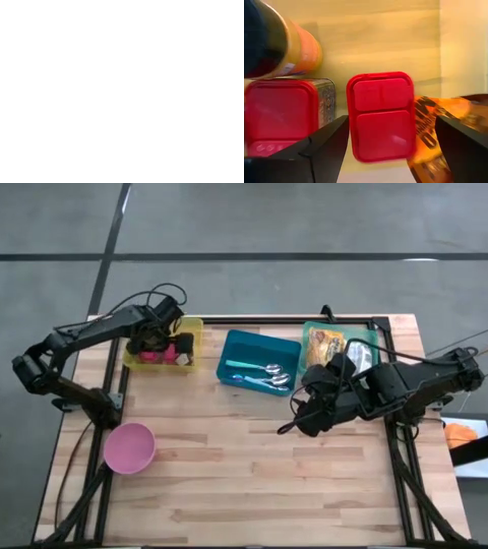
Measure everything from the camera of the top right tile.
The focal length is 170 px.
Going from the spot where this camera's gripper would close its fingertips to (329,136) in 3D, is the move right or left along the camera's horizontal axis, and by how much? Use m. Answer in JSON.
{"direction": "left", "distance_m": 0.035}

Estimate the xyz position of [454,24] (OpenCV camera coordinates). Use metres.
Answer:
(0.105, -0.080, 0.189)

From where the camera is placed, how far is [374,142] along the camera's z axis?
10.9cm

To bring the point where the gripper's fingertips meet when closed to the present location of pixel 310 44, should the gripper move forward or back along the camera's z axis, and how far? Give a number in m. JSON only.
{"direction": "forward", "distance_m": 0.039}

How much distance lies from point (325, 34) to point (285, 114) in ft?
0.368

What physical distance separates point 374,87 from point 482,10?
18.4 cm

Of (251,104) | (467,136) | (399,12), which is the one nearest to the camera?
(467,136)

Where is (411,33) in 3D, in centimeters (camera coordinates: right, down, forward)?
(5.3, -6.7, 18.7)

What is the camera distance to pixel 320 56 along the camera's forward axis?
0.596 feet

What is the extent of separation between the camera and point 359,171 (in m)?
0.203

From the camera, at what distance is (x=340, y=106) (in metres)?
0.194

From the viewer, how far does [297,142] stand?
70mm

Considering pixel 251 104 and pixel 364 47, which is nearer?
pixel 251 104

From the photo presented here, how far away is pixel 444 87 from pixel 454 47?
0.050 m

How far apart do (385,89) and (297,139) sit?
6.5 centimetres

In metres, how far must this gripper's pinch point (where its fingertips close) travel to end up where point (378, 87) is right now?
0.025

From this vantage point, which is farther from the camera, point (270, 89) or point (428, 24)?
point (428, 24)

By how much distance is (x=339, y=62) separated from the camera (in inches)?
7.46

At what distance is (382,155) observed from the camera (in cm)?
11.0

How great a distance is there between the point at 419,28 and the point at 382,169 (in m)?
0.176

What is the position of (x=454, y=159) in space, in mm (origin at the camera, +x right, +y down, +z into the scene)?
(46, 36, 82)

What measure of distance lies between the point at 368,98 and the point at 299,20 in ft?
0.440

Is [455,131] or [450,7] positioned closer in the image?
[455,131]

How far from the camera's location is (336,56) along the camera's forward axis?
0.619 ft

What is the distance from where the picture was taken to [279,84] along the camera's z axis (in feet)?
0.344

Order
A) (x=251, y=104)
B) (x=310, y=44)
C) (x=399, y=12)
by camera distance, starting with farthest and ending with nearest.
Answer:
(x=399, y=12) > (x=310, y=44) > (x=251, y=104)

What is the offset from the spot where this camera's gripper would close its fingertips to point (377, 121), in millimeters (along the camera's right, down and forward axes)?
(-12, -1, -1)
